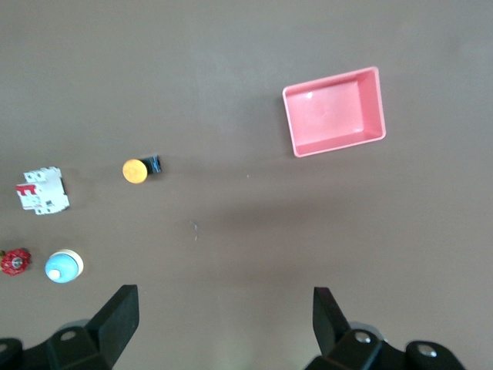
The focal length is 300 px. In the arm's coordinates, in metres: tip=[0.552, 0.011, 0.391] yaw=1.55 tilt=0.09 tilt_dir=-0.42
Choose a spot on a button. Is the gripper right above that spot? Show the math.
Button: pixel (135, 169)
Spot straight below the gripper: (248, 175)
Error right in the picture ≈ -0.178 m
Error up in the picture ≈ 0.025 m
Picture right, in the arm's axes = (cos(yaw), sin(yaw)) = (cos(1.55), sin(1.55)) = (0.021, 1.000)
Picture up, in the arm's axes = (-sin(yaw), cos(yaw)) = (-1.000, 0.021)
Move = error right × picture right + error up × picture up = -0.178 × (0.021, 1.000) + 0.025 × (-1.000, 0.021) = (-0.029, -0.177) m
Goal = tip + move = (0.552, 0.011) + (-0.029, -0.177) = (0.523, -0.166) m
Length of the move = √((-0.029)² + (-0.177)²) = 0.179 m
Lined up (within 0.02 m)? 0.179 ≥ 0.02, so no
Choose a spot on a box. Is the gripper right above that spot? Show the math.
Box: pixel (334, 110)
Spot straight below the gripper: (248, 175)
Error right in the picture ≈ 0.153 m
Error up in the picture ≈ 0.114 m
Picture right, in the arm's axes = (cos(yaw), sin(yaw)) = (cos(1.55), sin(1.55)) = (0.021, 1.000)
Picture up, in the arm's axes = (-sin(yaw), cos(yaw)) = (-1.000, 0.021)
Move = error right × picture right + error up × picture up = 0.153 × (0.021, 1.000) + 0.114 × (-1.000, 0.021) = (-0.111, 0.155) m
Goal = tip + move = (0.552, 0.011) + (-0.111, 0.155) = (0.441, 0.166) m
Length of the move = √((-0.111)² + 0.155²) = 0.191 m
Lined up (within 0.02 m)? 0.191 ≥ 0.02, so no
